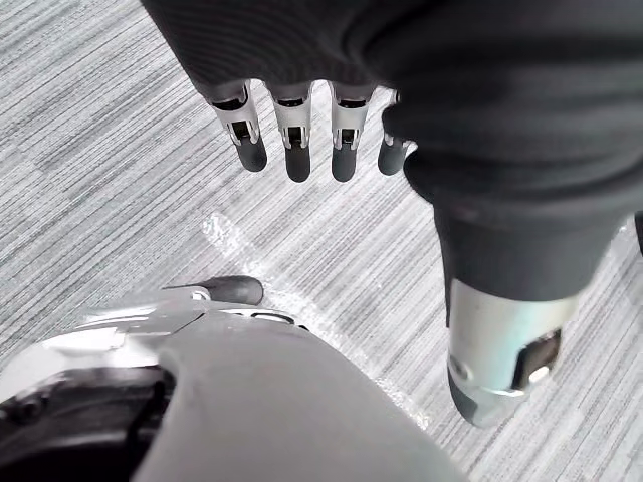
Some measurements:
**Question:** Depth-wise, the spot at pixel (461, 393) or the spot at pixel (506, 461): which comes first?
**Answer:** The spot at pixel (461, 393)

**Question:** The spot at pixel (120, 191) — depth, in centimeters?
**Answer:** 50.9 cm

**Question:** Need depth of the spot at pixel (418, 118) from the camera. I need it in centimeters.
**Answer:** 6.1 cm

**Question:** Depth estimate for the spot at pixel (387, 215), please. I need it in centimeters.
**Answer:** 60.5 cm

